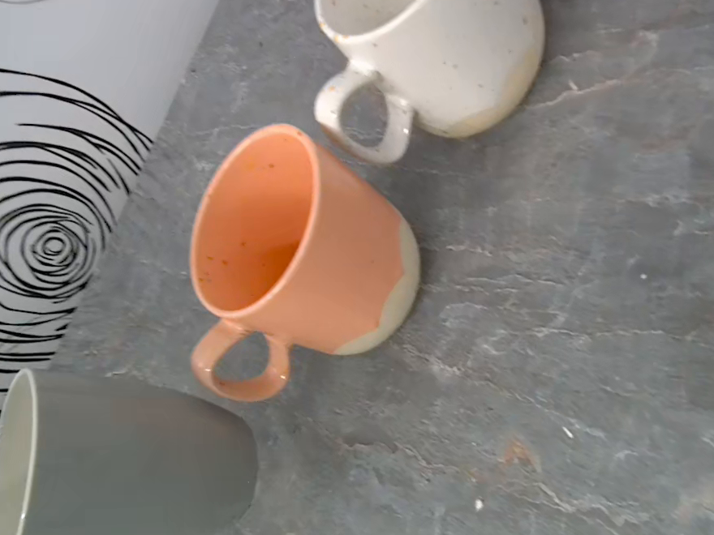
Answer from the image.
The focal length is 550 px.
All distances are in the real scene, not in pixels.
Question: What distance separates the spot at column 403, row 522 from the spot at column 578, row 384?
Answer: Around 0.110 m.

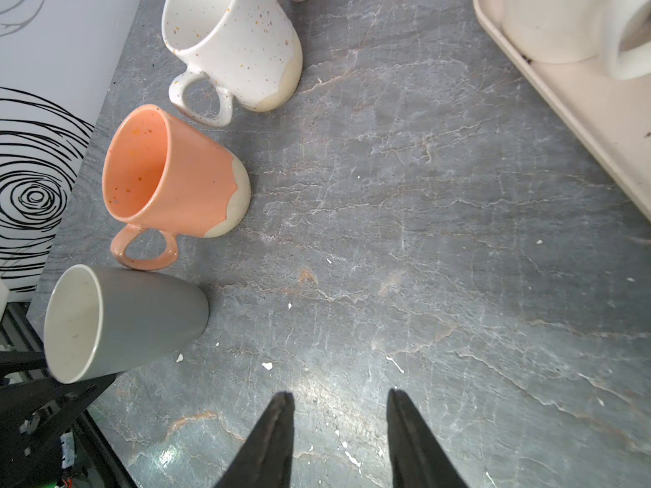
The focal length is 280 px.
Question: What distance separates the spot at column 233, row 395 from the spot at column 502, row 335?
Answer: Around 0.234 m.

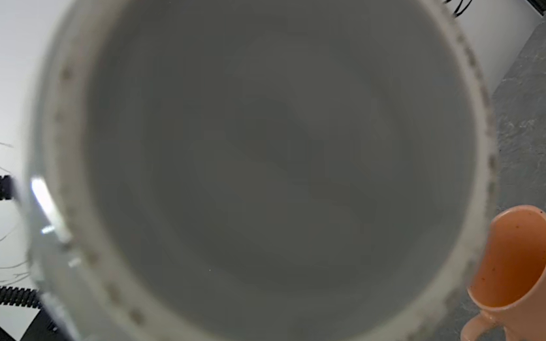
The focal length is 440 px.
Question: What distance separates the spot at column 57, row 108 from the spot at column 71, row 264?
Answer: Around 0.019 m.

